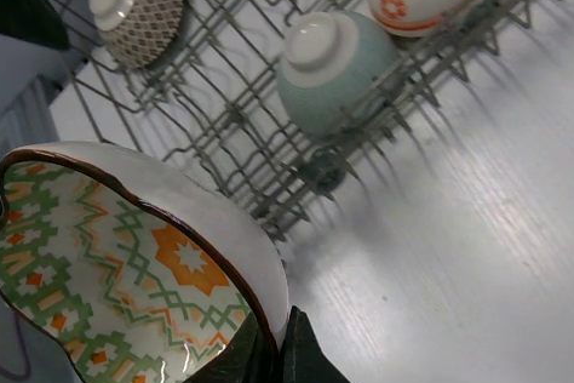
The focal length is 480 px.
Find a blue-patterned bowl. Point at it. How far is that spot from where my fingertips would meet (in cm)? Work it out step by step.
Where the fingertips would meet: pixel (279, 321), depth ≈ 14.9 cm
Blue-patterned bowl: pixel (337, 52), depth ≈ 38.1 cm
Forward = object depth - fingertip depth = 38.1 - 14.9 = 23.2 cm
Right of the fingertips ≈ 3.8 cm
Down from the fingertips ≈ -18.6 cm
Distance = √(forward² + right² + down²) = √(23.2² + 3.8² + (-18.6)²) = 30.0 cm
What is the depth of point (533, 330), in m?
0.341
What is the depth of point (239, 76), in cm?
51.2
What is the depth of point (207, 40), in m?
0.540
